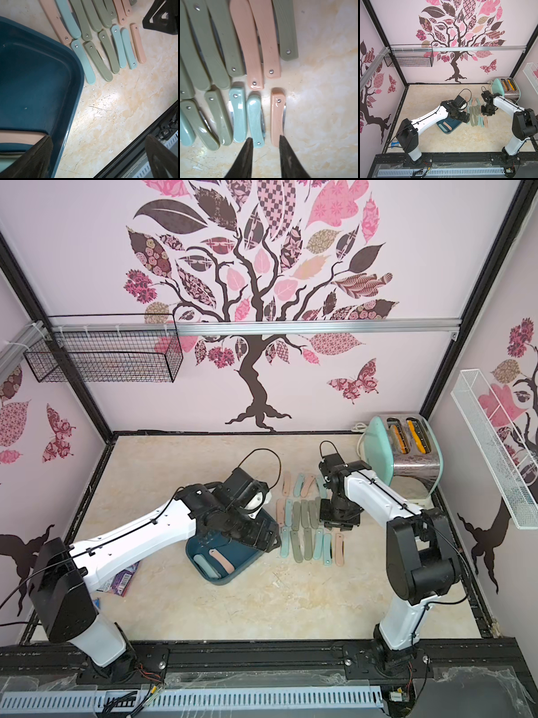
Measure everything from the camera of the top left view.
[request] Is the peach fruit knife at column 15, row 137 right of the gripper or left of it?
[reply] Left
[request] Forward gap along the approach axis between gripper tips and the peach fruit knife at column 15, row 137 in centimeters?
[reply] 6.3 centimeters
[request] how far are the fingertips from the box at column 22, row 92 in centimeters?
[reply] 17.2 centimeters
